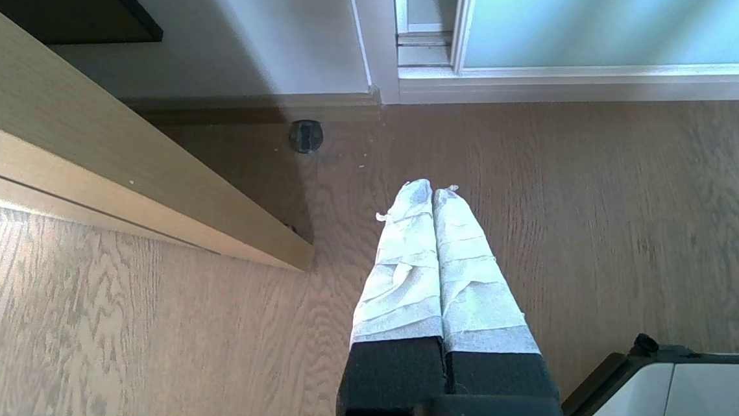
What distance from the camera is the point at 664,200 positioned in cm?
68.4

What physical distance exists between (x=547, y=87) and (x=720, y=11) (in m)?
0.242

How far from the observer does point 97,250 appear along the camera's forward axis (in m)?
0.758

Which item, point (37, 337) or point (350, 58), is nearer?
point (350, 58)

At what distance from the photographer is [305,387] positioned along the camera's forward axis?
65.9 centimetres

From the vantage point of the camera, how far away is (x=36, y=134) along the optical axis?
198 mm

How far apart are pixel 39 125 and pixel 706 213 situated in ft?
2.808

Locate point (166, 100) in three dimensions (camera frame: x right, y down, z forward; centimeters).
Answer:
(-34.9, -18.5, 74.5)

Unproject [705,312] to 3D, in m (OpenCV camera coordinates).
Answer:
(0.530, 0.165, 0.632)

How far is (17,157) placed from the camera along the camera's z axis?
217 millimetres

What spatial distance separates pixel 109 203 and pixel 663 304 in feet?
2.456

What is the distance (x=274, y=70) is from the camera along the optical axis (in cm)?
65.0

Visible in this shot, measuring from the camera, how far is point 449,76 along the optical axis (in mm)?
706

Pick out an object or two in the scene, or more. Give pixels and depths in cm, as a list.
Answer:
- round floor stop [305,135]: 77.0 cm
- wooden floor [621,222]: 68.1 cm
- brown wooden door leaf [102,163]: 24.1 cm

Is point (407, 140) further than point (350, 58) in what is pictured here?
Yes

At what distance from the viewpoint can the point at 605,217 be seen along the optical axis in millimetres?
687

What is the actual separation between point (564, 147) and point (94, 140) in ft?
2.291

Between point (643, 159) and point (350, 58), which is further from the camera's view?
point (643, 159)
